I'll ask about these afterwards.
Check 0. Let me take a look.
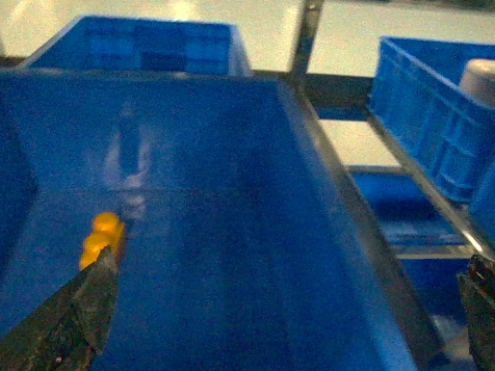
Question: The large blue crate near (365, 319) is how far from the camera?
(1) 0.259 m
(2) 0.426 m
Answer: 1

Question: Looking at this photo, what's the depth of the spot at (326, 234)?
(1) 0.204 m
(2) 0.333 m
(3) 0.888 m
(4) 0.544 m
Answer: 2

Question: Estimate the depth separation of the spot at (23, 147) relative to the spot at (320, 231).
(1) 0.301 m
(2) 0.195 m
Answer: 2

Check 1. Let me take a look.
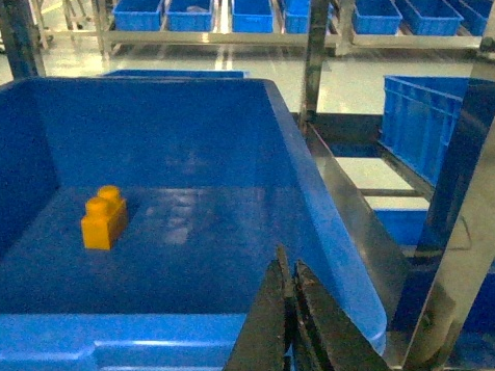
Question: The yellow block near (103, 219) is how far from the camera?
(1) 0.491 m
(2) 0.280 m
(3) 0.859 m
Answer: 1

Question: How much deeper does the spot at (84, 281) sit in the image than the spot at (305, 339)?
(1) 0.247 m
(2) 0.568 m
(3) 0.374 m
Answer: 3

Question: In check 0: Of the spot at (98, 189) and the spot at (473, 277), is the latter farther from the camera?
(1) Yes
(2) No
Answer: 2

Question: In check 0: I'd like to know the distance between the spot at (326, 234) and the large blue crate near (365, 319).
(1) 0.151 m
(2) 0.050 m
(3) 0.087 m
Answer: 3

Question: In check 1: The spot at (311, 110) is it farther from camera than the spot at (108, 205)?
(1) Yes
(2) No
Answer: 1

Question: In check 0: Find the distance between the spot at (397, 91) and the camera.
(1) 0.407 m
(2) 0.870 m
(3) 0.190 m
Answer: 2

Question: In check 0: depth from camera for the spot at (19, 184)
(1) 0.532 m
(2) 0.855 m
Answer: 1

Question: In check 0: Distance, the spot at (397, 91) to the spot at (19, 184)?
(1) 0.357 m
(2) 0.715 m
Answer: 2

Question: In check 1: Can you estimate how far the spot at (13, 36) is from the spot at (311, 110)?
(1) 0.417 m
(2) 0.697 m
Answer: 2

